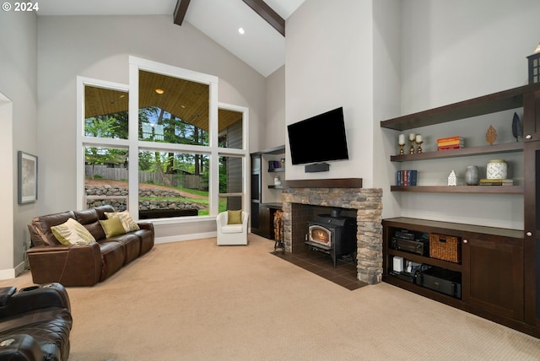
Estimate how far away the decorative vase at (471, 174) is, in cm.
297.5
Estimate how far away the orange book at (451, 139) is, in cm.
317.2
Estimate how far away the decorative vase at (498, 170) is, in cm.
279.1
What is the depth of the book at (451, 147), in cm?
315.0
